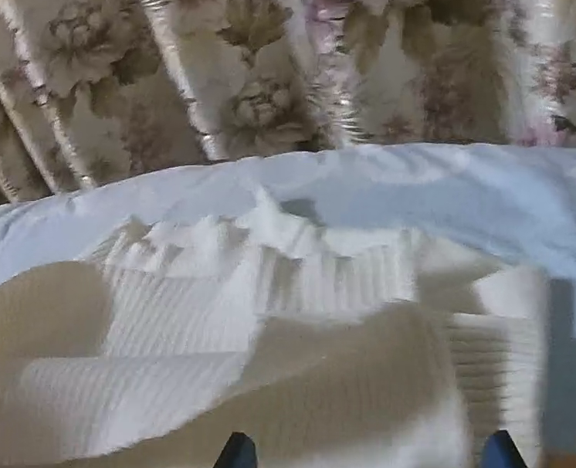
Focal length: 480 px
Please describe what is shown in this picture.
The picture shows a rumpled, cream-coloured ribbed fabric item spread on a pale blue cloth, with floral-patterned fabric behind it and two dark tips visible at the bottom edge.
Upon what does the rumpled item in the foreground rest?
On a pale blue cloth
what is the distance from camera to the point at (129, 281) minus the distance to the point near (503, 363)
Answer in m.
~0.130 m
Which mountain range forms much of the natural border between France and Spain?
The Pyrenees form much of the natural border between France and Spain.
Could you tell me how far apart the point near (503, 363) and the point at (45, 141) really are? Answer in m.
~0.802 m
